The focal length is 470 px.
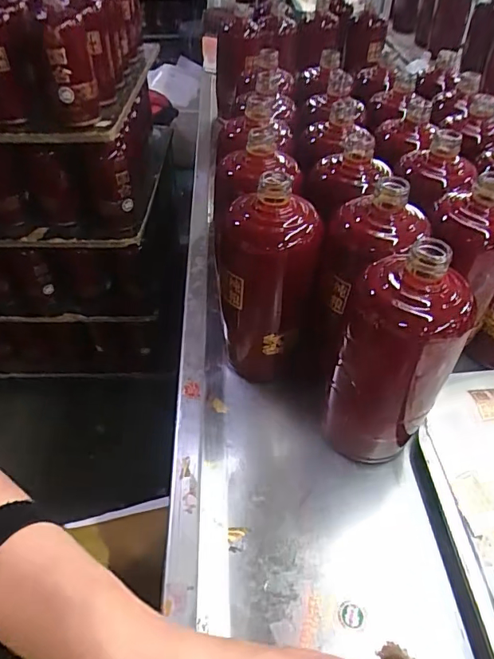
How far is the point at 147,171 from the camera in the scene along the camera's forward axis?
1.148 m

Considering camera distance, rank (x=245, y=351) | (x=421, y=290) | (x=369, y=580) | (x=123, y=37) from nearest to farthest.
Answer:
(x=421, y=290), (x=369, y=580), (x=245, y=351), (x=123, y=37)

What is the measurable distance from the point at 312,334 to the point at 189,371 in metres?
0.128

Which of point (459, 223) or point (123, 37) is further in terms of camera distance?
point (123, 37)

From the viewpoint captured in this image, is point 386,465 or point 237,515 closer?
point 237,515

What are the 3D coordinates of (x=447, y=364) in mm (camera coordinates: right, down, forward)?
(135, 23, 319)

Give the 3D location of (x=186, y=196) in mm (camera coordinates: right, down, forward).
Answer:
(-197, -435, 1547)

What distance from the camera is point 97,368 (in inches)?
50.23

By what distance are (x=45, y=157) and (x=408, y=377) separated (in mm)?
820

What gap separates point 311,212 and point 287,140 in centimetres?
17.8

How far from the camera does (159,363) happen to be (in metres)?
1.254

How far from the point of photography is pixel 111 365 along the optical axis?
127.2cm

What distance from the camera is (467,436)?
0.401 meters

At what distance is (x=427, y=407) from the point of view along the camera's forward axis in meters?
0.346

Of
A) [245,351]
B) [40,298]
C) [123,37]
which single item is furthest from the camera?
[40,298]

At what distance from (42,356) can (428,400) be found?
45.46 inches

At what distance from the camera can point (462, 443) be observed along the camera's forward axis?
0.398 meters

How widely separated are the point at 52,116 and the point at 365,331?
0.743 meters

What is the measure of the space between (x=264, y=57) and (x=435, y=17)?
3.052 feet

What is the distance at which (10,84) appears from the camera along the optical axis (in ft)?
2.576

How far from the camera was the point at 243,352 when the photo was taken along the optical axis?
46.5 centimetres

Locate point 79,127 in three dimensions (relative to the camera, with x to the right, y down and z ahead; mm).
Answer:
(-285, -343, 802)

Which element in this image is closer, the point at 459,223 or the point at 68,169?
the point at 459,223
